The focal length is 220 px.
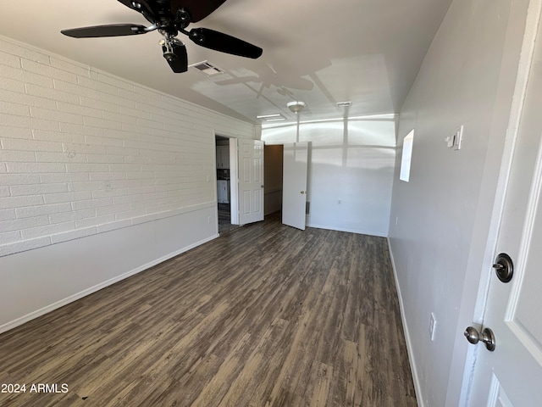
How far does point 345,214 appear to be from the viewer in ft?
16.2

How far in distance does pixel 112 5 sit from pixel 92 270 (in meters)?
2.54

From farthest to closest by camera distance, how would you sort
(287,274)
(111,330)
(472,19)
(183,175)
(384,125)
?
(384,125), (183,175), (287,274), (111,330), (472,19)

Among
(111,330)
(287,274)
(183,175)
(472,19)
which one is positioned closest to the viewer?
(472,19)

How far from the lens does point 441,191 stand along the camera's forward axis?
134 centimetres

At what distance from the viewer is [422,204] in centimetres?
183

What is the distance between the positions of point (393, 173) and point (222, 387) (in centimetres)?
443

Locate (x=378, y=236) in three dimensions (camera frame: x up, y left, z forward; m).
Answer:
(-0.70, -2.30, 4.68)

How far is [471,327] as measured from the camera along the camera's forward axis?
76 centimetres

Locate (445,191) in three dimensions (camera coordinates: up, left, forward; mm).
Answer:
(72, -1020, 1274)

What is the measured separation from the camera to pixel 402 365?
1646 millimetres

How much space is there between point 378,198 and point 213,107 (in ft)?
12.2

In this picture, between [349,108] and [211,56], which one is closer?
[211,56]

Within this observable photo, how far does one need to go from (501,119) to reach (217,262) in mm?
3277

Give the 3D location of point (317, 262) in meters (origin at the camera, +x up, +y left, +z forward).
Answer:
(-0.92, -0.72, 3.38)

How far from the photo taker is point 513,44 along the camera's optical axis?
708 millimetres

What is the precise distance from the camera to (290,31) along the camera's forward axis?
1.75 metres

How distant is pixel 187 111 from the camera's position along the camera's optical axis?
141 inches

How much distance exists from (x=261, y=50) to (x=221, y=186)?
6.14 meters

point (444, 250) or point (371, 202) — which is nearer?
point (444, 250)

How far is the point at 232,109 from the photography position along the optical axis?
4.08m

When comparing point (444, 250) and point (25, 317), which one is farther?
point (25, 317)

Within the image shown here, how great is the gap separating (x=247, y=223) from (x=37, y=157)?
3.85 meters
